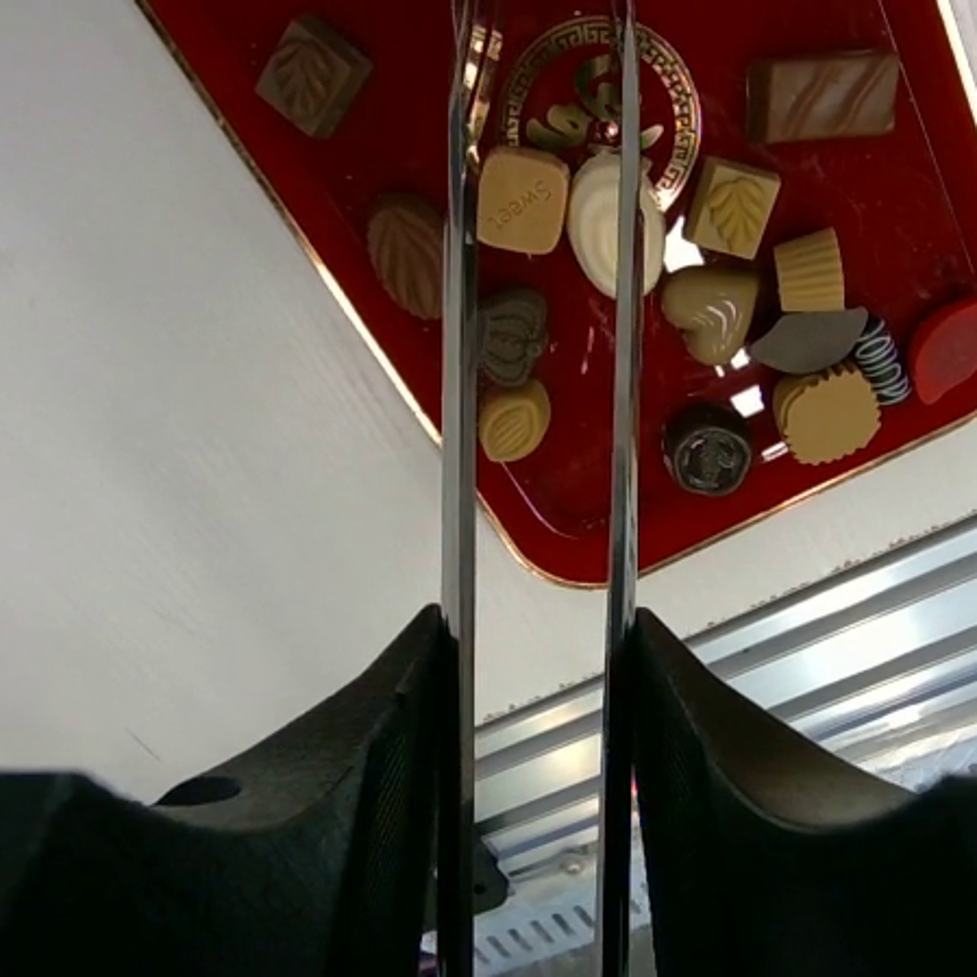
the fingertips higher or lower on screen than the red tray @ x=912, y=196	Lower.
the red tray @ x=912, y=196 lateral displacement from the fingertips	Right by 4 inches.
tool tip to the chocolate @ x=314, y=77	6 inches.
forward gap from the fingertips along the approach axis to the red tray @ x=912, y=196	5 inches.
